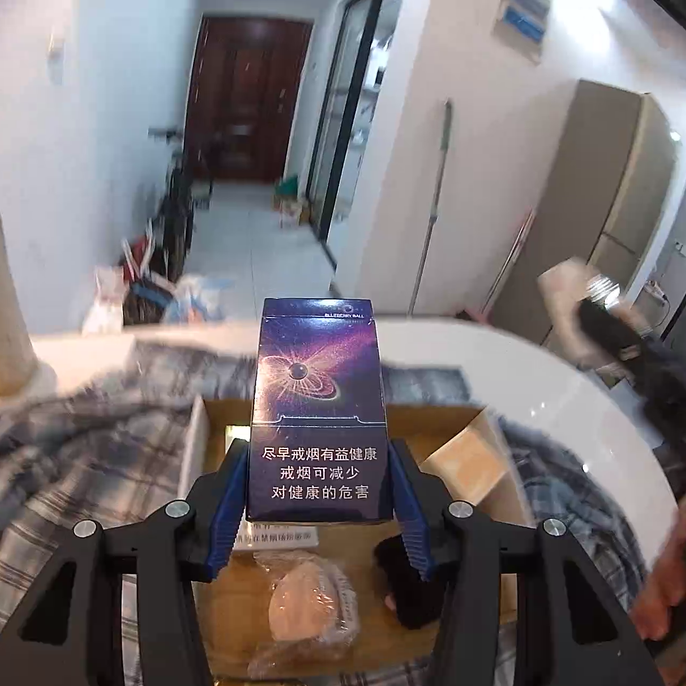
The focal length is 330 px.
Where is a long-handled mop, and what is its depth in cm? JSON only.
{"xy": [448, 105], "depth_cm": 96.8}
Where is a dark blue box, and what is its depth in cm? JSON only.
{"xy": [317, 464], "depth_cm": 10.6}
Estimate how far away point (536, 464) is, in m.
0.25
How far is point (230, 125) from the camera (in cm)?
287.5
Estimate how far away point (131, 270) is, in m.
1.18
